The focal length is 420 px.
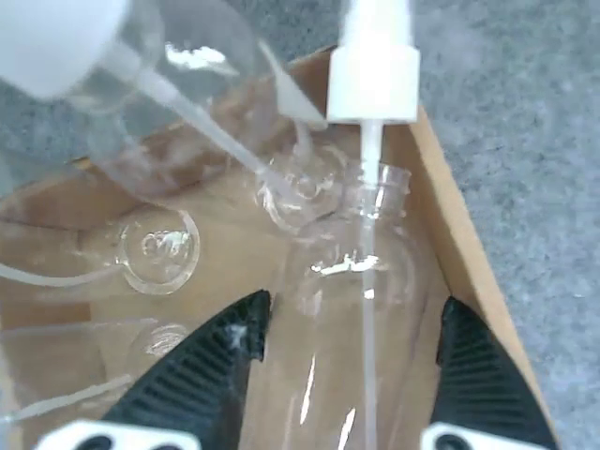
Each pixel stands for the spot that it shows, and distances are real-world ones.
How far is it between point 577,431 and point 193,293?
0.140 m

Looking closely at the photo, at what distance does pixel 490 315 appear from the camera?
114mm

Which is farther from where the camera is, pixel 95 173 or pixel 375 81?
pixel 95 173

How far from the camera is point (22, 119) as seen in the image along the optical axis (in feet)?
0.669

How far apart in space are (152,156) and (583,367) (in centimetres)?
16.0

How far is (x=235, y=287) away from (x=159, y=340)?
0.126 feet

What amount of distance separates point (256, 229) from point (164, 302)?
49 millimetres

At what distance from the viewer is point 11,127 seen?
8.07 inches

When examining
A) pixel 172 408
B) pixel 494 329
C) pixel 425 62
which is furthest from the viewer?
pixel 425 62

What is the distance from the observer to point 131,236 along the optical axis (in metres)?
0.178

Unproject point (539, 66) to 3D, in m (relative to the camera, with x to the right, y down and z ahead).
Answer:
(0.080, -0.056, 0.148)

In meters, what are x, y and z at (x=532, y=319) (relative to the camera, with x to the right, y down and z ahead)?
(0.073, 0.031, 0.139)

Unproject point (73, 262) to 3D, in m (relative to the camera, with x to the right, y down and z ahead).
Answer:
(-0.099, 0.016, 0.178)

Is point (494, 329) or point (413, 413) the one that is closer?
point (494, 329)

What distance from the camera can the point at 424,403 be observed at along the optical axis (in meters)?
0.138

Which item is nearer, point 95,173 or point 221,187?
point 95,173

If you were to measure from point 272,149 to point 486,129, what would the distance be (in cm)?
7.7

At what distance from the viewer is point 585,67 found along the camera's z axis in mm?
144

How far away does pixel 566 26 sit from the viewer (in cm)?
14.7

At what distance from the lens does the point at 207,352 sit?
0.100 meters

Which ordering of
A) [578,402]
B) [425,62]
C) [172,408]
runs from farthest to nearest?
[425,62], [578,402], [172,408]

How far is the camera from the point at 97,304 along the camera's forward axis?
18.0 centimetres
